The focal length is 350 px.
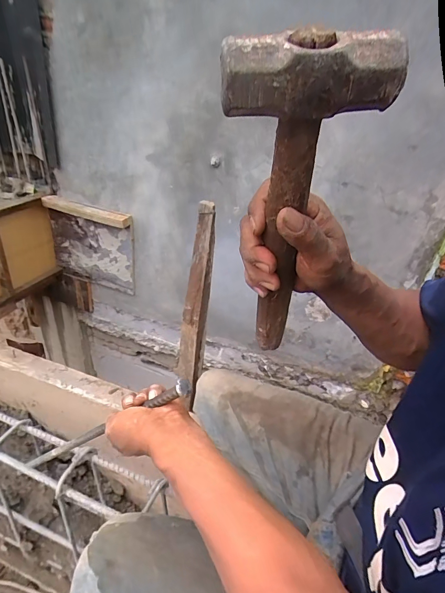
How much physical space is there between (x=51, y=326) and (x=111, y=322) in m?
0.454

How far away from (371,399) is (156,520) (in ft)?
4.071

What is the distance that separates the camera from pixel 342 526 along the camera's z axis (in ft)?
1.182

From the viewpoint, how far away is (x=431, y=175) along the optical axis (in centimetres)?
99.7

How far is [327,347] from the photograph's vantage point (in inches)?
55.83

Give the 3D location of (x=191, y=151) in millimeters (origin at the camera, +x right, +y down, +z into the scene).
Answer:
(-107, -504, 1208)

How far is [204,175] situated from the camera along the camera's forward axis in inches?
48.11

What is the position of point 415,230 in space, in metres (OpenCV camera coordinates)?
(0.607, -0.209, 1.090)

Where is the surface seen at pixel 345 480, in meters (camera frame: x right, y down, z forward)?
(0.159, 0.238, 0.448)

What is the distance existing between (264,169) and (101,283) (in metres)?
0.953

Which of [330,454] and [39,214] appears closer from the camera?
[330,454]

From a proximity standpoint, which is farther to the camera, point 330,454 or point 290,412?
point 290,412

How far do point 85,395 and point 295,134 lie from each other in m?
0.607

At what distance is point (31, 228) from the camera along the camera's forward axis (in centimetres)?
147.0

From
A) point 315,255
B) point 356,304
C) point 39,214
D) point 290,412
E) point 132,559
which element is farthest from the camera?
point 39,214

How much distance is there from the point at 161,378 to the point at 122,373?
0.857 feet

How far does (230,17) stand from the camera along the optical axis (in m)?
0.926

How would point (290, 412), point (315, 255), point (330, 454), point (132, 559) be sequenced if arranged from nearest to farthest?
point (315, 255), point (132, 559), point (330, 454), point (290, 412)

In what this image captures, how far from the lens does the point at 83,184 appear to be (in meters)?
1.431

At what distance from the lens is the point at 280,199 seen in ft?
0.825

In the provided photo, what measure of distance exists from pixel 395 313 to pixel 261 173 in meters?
0.914

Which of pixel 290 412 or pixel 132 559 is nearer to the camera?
pixel 132 559

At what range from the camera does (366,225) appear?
1.125m
